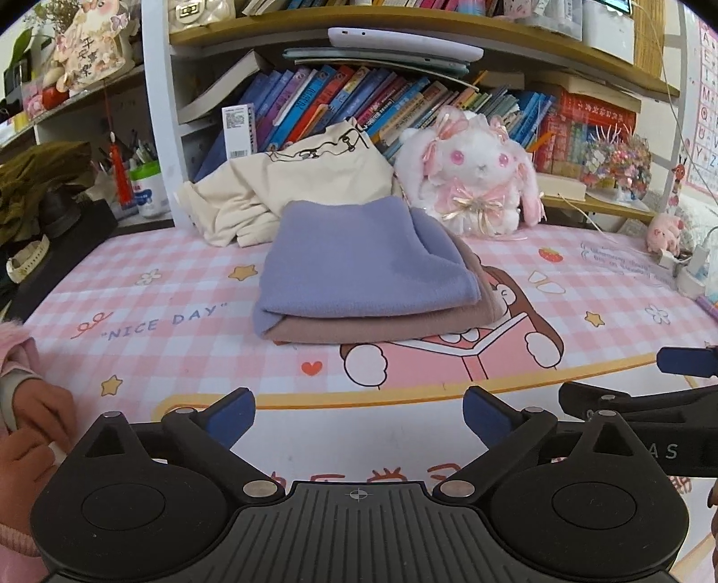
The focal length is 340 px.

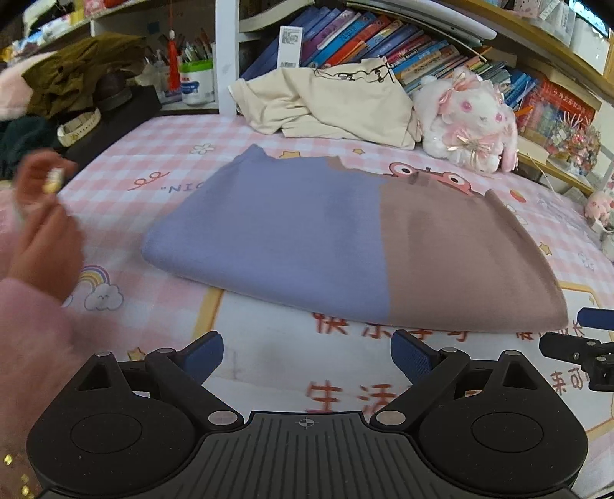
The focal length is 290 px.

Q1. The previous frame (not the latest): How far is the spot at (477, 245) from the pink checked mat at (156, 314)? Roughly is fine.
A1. 40 centimetres.

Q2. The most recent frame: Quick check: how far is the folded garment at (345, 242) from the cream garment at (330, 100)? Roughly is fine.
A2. 33 centimetres.

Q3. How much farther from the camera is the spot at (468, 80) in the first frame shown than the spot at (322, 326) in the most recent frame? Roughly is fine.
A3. 27 centimetres.

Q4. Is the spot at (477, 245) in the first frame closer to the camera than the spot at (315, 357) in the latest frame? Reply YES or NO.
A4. NO.

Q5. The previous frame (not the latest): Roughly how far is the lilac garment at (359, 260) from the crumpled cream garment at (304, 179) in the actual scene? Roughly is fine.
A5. 23 centimetres.

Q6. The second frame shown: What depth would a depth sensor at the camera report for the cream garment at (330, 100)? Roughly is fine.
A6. 44 centimetres.

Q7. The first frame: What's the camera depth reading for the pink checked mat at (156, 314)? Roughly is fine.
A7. 32 centimetres.

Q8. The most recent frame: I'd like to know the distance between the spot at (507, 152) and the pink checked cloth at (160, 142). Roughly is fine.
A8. 62 centimetres.

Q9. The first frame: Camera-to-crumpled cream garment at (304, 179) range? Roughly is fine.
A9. 46 centimetres.

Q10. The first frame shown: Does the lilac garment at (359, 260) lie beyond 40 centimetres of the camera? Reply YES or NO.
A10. NO.

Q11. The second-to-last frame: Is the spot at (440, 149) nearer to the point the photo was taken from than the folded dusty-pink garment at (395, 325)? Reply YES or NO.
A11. NO.

